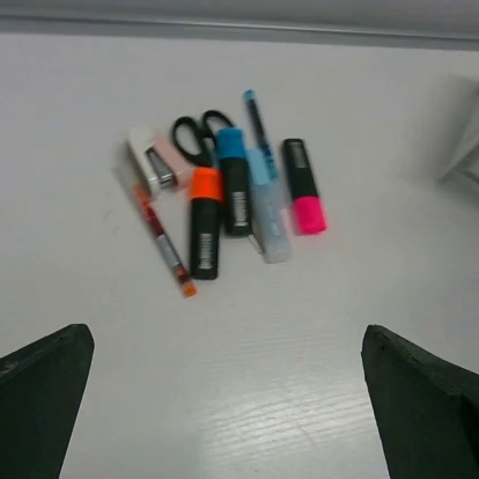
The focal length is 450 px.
Give me the depth of the pen at 251,98. (in centimetres)
around 46.9 cm

Give the horizontal offset in the image from the fingertips to the orange cap at 207,178. (in centimetres)
left: 2.6 cm

How far ahead of your fingertips is the blue cap at 230,139, counting only the way the gripper faces? (in centimetres)
around 28.9 cm

Is the pen at 251,98 to the gripper's left or to its right?
right

